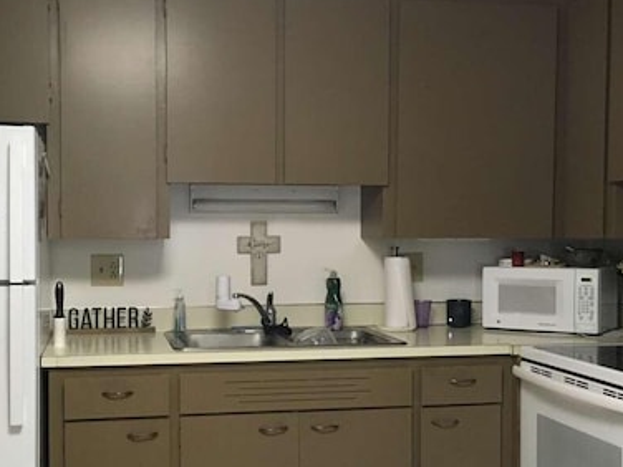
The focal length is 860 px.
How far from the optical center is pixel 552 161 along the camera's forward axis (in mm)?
3397

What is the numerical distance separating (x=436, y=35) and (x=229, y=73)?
31.4 inches

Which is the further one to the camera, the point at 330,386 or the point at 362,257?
the point at 362,257

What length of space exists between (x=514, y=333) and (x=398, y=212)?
64 centimetres

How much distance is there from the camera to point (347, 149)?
3.22 metres

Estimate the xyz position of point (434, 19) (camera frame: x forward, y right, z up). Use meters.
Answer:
(3.28, 0.46, 0.80)

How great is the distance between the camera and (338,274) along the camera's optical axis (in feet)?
11.6

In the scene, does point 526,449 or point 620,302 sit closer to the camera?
point 526,449

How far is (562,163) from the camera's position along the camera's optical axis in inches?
134

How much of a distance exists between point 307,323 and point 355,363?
0.61 meters

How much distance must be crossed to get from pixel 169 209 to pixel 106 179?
0.97ft

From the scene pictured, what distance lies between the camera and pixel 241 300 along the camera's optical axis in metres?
3.38

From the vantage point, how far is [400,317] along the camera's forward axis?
134 inches

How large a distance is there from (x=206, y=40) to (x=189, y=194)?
610 millimetres

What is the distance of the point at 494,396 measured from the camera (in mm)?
3021

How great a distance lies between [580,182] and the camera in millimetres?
3307

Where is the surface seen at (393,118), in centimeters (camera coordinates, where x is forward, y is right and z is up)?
(326, 31, 43)

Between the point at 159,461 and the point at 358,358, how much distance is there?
740 millimetres

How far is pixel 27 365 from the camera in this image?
2501 mm

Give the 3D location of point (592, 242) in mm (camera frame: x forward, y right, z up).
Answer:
(3795, 1220, -41)
